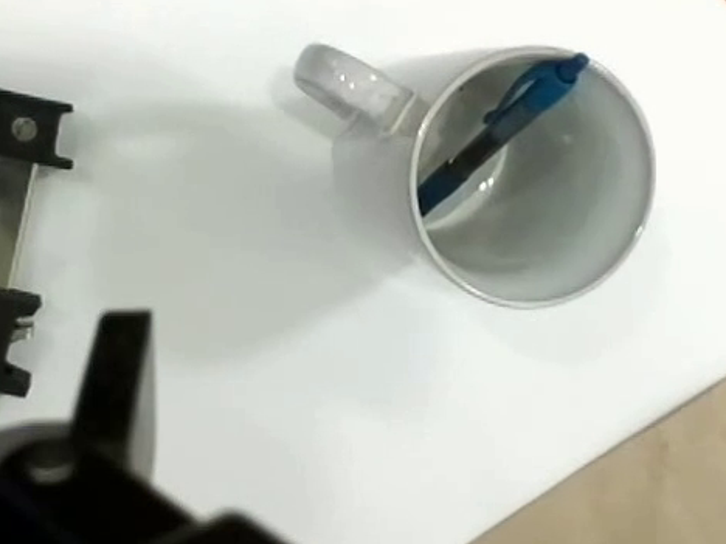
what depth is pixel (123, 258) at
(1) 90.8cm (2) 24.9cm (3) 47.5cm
3

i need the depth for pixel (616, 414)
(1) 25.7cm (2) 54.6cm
2

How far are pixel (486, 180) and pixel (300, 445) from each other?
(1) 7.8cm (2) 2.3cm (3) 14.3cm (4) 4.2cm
3

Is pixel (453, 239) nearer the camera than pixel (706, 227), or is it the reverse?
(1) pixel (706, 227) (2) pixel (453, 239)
2

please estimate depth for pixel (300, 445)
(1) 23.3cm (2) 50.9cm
2

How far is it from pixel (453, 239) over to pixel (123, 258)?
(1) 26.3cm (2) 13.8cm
2

